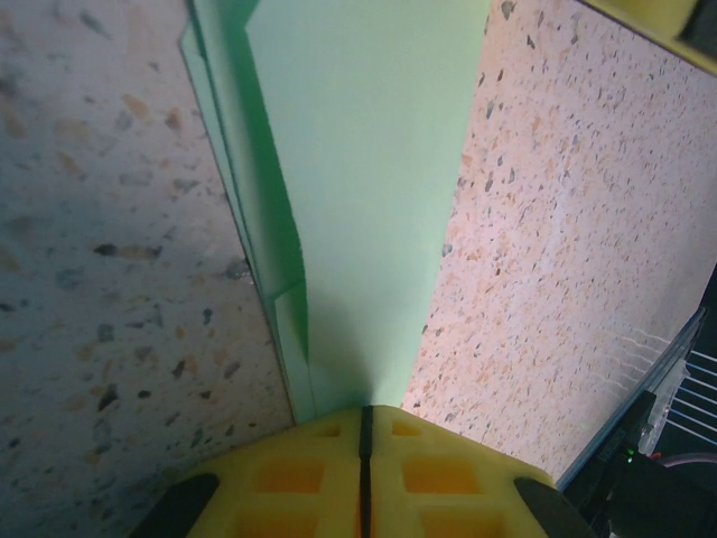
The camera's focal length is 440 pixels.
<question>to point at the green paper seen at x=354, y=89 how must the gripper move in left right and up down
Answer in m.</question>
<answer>0.002 m left; 0.067 m up</answer>
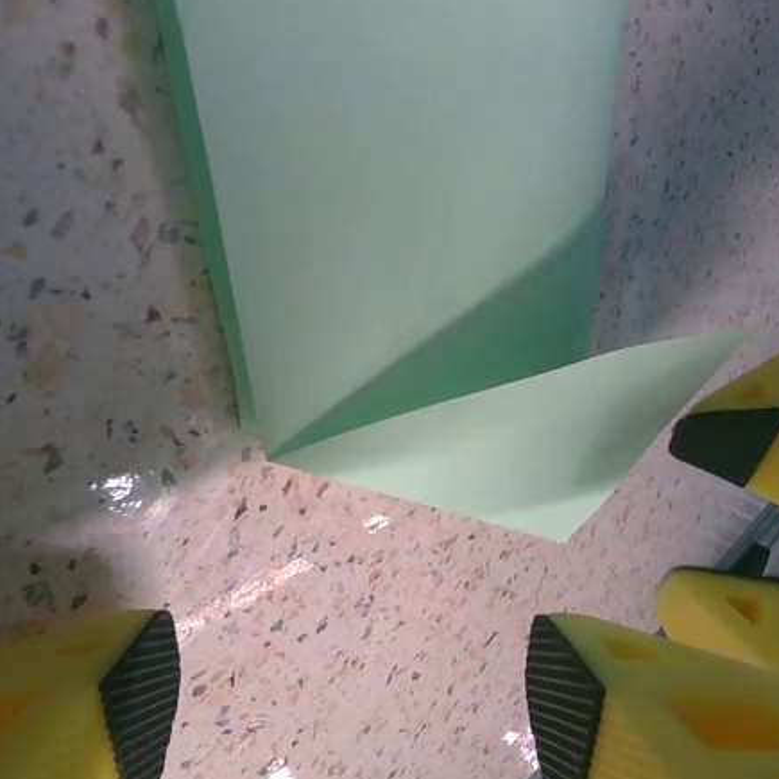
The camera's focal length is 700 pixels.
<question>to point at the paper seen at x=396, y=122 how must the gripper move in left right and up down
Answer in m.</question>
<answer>0.006 m right; 0.061 m up</answer>
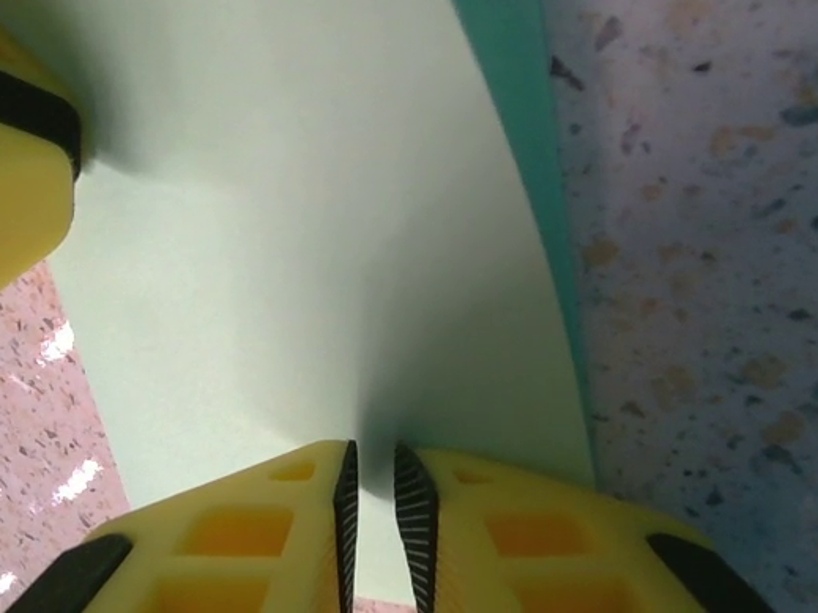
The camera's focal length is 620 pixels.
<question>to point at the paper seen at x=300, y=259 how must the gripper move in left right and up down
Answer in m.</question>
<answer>0.012 m left; 0.032 m up</answer>
